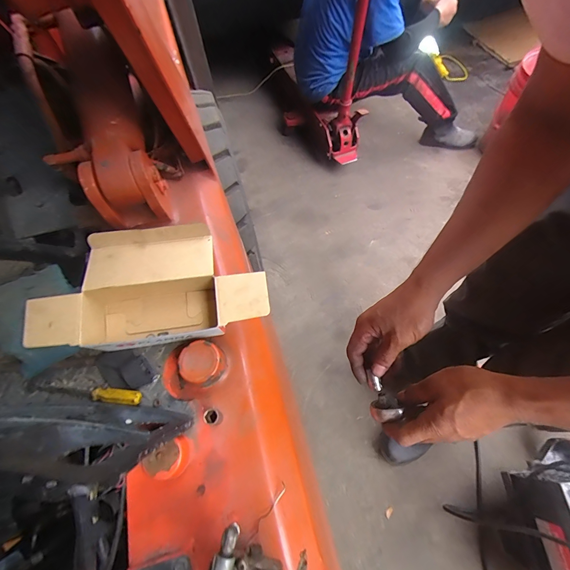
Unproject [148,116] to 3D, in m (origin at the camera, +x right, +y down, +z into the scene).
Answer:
(-0.234, -0.288, 0.512)

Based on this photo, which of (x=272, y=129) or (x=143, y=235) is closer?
(x=143, y=235)

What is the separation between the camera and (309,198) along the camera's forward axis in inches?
56.00

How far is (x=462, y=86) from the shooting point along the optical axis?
1759 millimetres

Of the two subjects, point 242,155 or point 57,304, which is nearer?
point 57,304

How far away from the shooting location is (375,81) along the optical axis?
125.3 cm

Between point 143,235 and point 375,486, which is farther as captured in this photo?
point 375,486

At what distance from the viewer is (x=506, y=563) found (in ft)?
2.62

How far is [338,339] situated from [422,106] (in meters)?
1.16

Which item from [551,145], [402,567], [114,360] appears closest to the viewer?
[551,145]

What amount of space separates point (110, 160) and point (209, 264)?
0.20m

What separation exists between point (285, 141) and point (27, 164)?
4.343ft

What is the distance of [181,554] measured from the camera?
34.2 cm

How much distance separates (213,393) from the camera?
42.1 cm

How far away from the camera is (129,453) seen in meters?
0.26

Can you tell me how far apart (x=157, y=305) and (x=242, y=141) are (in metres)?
1.38

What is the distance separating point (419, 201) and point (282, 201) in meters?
0.63

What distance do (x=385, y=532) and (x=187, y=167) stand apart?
1065mm

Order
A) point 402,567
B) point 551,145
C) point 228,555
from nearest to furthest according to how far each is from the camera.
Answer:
1. point 228,555
2. point 551,145
3. point 402,567

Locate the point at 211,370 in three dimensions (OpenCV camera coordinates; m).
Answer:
(-0.096, 0.112, 0.393)

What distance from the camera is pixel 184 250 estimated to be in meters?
0.43

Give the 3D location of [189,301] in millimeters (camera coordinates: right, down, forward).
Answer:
(-148, 25, 462)

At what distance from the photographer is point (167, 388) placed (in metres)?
0.43
